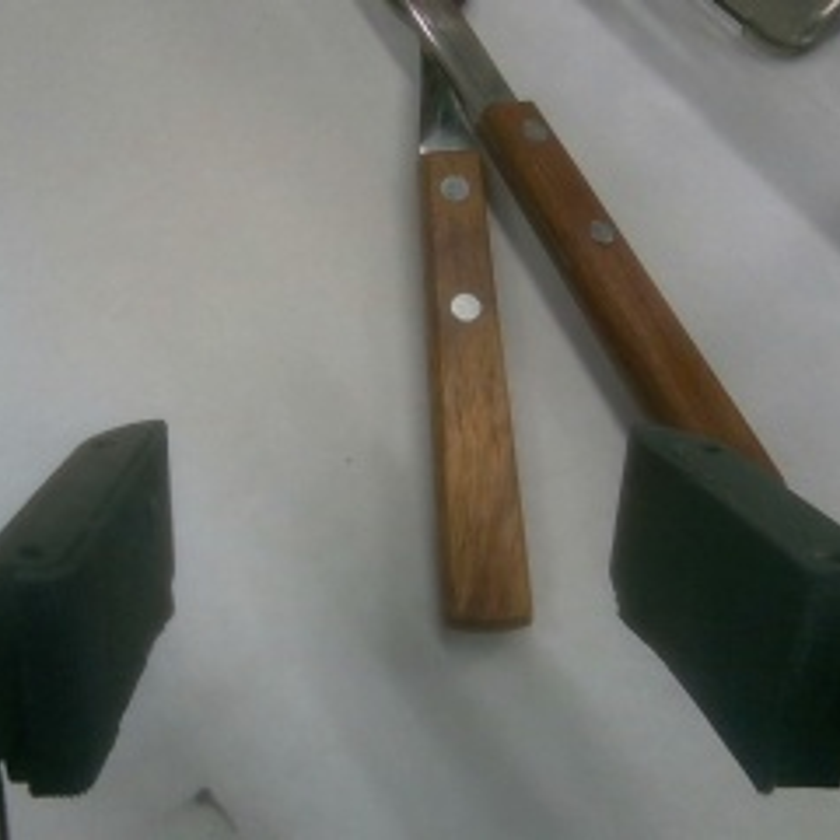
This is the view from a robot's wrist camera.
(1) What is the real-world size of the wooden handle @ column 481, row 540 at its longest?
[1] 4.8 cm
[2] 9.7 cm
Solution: 2
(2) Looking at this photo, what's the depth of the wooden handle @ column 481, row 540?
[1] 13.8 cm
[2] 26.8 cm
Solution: 1
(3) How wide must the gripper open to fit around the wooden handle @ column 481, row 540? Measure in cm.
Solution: 1.4 cm
